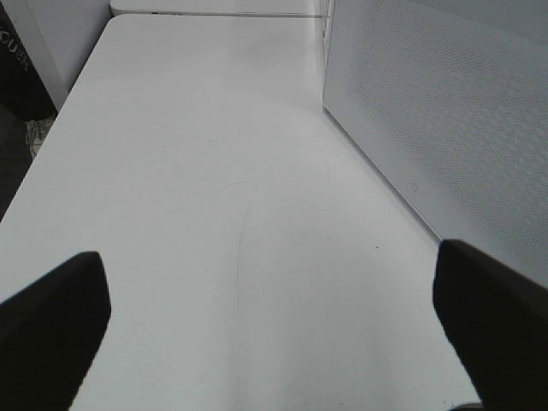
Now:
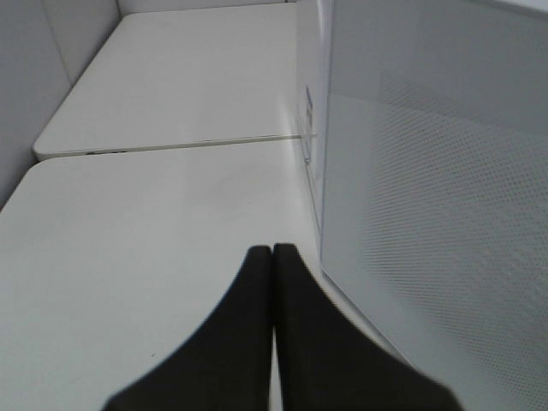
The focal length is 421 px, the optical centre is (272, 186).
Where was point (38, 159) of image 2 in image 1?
[114, 14]
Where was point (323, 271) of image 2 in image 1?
[324, 108]
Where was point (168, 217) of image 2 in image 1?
[216, 65]
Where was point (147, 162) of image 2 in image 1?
[199, 24]
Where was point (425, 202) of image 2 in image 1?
[385, 46]
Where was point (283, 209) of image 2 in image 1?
[301, 69]
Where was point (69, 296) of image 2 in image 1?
[151, 107]
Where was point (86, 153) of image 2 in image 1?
[152, 13]
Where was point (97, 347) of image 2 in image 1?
[172, 136]
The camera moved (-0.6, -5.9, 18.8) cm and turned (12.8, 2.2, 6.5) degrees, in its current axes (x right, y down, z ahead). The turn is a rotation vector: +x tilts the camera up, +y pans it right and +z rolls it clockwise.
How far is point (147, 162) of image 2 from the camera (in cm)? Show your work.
Match in image 1: (199, 24)
Lens distortion: small
With the camera's turn undone = (199, 24) rotated by (-12.8, -2.2, -6.5) degrees = (175, 134)
Shift in x = 175 - 147 = 28 px
Pixels from centre = 175 - 272 = -97 px
Depth = (focal length * move right - pixels from centre * move ahead) / shift = (421 * (-0.6) - (-97) * 18.8) / 28 = (-252.6 - (-1823.6)) / 28 = 1571 / 28 = 56.1 cm
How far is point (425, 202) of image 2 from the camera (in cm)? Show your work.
Match in image 1: (385, 46)
Lens distortion: small
With the camera's turn undone = (385, 46) rotated by (-12.8, -2.2, -6.5) degrees = (352, 135)
Shift in x = 352 - 425 = -73 px
Pixels from centre = 352 - 272 = 80 px
Depth = (focal length * move right - pixels from centre * move ahead) / shift = (421 * (-0.6) - 80 * 18.8) / (-73) = (-252.6 - 1504) / (-73) = -1756.6 / (-73) = 24.1 cm
